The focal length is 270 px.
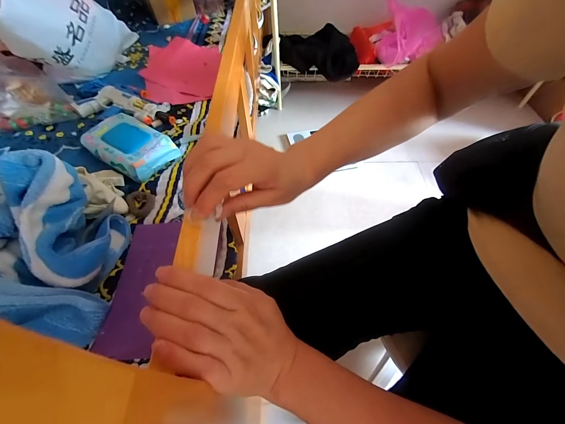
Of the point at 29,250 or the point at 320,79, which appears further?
the point at 320,79

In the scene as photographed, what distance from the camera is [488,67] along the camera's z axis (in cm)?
28.0

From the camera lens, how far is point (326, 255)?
37.3cm

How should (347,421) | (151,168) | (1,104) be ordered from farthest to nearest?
(1,104) → (151,168) → (347,421)

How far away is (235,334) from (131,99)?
666 millimetres

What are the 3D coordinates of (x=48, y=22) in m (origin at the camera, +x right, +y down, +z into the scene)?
(-0.516, -0.418, 0.586)

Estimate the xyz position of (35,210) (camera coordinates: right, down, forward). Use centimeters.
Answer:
(-31.1, -0.2, 33.5)

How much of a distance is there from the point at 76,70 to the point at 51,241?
0.592 meters

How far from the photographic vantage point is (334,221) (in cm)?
92.3

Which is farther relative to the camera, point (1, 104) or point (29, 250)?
point (1, 104)

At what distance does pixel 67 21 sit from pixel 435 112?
0.808 metres

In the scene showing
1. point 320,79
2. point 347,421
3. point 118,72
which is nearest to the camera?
point 347,421

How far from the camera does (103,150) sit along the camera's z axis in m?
0.509

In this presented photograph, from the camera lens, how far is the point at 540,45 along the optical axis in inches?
8.95

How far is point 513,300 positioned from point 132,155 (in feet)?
1.971

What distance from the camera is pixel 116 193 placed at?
48.9 centimetres

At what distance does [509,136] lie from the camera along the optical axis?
33.7 centimetres

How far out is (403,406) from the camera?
21.1 cm

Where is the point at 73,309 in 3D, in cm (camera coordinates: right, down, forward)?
(-26.8, 12.5, 34.0)

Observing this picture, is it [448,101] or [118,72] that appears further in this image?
[118,72]

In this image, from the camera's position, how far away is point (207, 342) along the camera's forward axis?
18.1 cm

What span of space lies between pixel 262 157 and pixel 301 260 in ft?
0.561

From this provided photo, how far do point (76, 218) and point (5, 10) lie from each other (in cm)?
50.6
